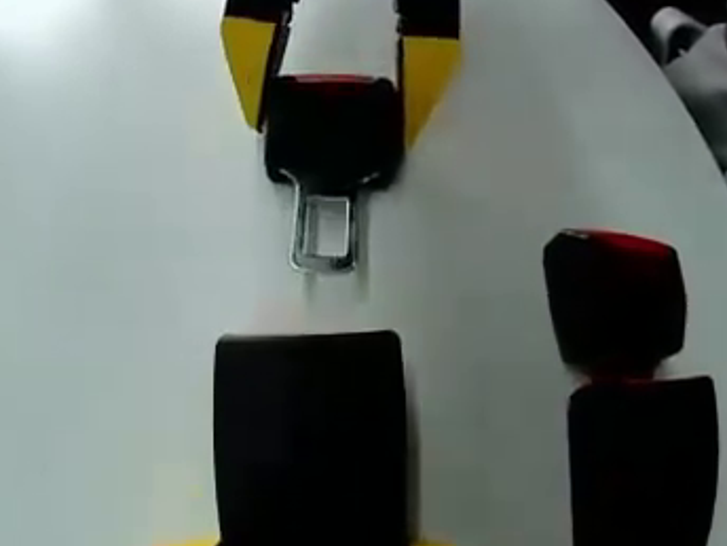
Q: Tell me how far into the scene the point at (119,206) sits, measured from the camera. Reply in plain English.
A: 15.6 cm from the camera.
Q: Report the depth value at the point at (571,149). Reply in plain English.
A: Estimated at 19.0 cm.
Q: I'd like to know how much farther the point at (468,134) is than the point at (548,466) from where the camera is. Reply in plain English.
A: Estimated 5.7 cm.
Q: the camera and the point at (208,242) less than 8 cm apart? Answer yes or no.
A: no
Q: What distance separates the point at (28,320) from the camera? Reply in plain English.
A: Roughly 13.3 cm.
